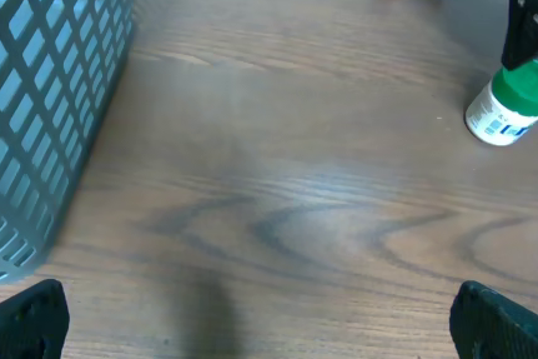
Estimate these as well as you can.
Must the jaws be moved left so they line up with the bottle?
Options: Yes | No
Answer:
No
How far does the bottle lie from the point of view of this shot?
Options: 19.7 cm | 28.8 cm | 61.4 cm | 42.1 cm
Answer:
42.1 cm
